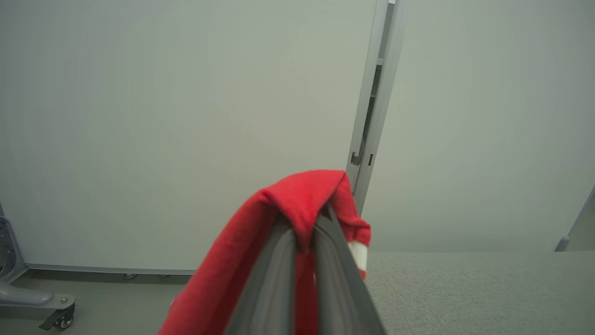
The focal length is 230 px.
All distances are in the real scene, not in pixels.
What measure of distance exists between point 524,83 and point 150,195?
113.7 cm

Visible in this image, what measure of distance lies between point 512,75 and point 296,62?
2.100 ft

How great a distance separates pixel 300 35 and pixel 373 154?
0.380 meters

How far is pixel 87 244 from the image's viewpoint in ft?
2.107

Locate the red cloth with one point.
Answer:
(298,205)

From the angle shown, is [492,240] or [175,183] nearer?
[175,183]

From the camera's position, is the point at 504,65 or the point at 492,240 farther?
the point at 492,240

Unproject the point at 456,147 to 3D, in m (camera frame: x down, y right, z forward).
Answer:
(-0.060, 0.493, 0.692)

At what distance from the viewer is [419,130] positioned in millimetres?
663

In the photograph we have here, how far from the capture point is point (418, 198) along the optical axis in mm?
734

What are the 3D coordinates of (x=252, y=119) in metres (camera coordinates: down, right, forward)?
(-0.124, -0.117, 0.595)

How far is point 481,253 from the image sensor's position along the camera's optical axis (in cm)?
51.7

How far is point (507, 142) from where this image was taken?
705 millimetres

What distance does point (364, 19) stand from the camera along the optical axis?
55.5 cm

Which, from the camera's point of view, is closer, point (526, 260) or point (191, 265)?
point (526, 260)

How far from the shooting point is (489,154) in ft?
2.334

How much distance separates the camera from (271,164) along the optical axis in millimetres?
640

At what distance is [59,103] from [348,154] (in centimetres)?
74.4
